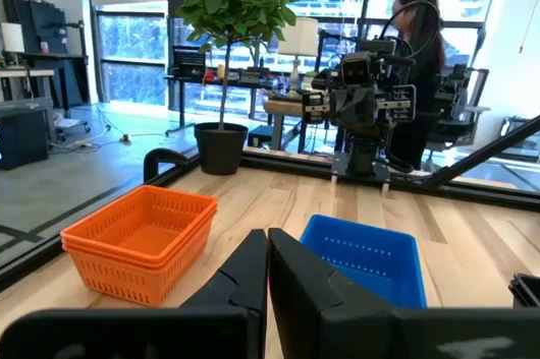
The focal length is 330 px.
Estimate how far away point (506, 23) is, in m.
3.77
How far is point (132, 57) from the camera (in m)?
5.12
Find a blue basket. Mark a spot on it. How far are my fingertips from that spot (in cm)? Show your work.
Where the fingertips would meet: at (266, 244), depth ≈ 11.0 cm
Blue basket: at (369, 252), depth ≈ 38.0 cm
Forward = object depth − fingertip depth = 38.0 − 11.0 = 27.0 cm
Right of the fingertips ≈ 14.5 cm
Down from the fingertips ≈ 5.8 cm
Distance = √(forward² + right² + down²) = √(27.0² + 14.5² + 5.8²) = 31.2 cm
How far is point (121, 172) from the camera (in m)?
3.24
